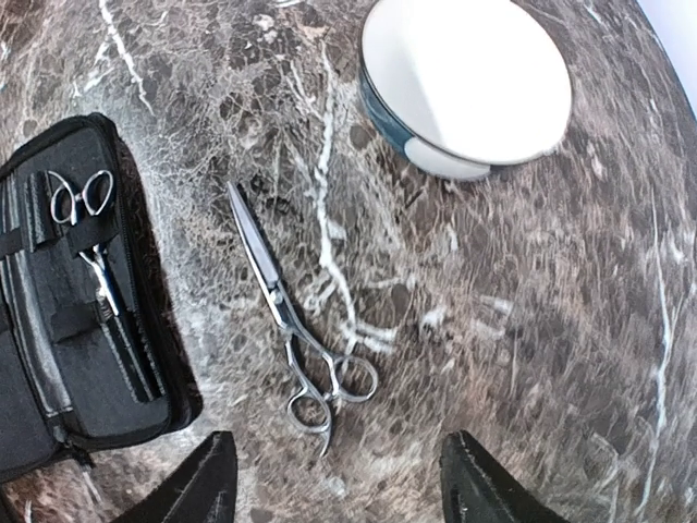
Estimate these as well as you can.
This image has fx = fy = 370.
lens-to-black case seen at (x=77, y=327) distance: 188mm.
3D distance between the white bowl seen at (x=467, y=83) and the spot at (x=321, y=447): 211mm.
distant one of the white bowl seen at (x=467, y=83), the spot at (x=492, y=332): The spot at (x=492, y=332).
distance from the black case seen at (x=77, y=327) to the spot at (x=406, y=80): 229mm.
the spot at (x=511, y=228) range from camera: 213mm.
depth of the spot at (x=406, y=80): 152mm.
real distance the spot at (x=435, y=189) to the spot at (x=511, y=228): 54mm.
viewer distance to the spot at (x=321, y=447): 203mm.
